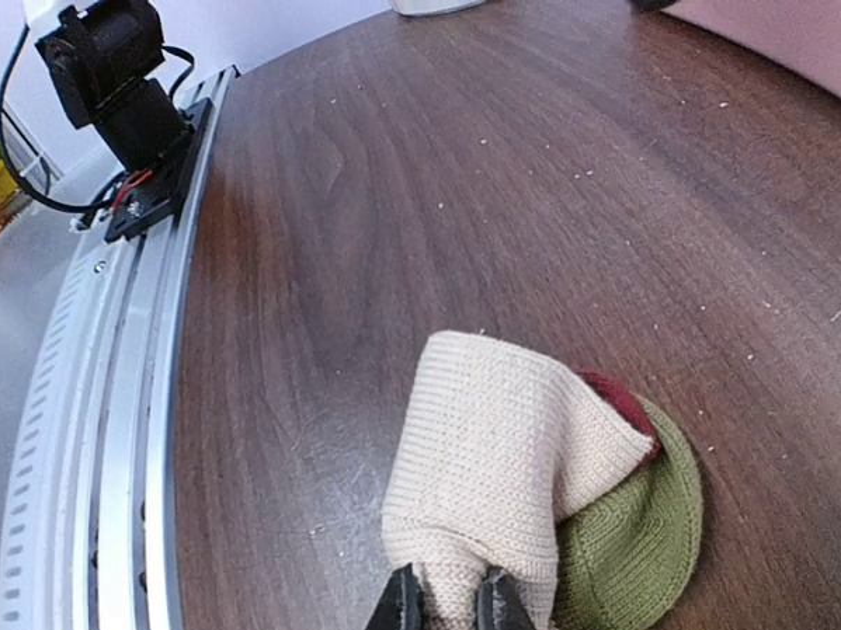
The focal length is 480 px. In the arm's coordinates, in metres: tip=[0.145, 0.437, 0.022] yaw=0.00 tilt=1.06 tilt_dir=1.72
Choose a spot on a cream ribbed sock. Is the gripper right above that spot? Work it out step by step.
Cream ribbed sock: pixel (510, 442)
Where the gripper would land: (472, 594)
Offset right in the image ≈ 0.016 m
Offset up in the image ≈ 0.026 m
Image right, in the arm's axes = (cos(yaw), sin(yaw)) = (cos(0.00), sin(0.00)) = (1.000, 0.000)
Image up, in the arm's axes = (-sin(yaw), cos(yaw)) = (0.000, 1.000)
Move = offset right × image right + offset up × image up = 0.016 × (1.000, 0.000) + 0.026 × (0.000, 1.000) = (0.016, 0.026) m
New position = tip + move = (0.145, 0.437) + (0.016, 0.026) = (0.161, 0.463) m
Distance to move = √(0.016² + 0.026²) = 0.031 m
Lined up (within 0.02 m)? 0.031 ≥ 0.02, so no
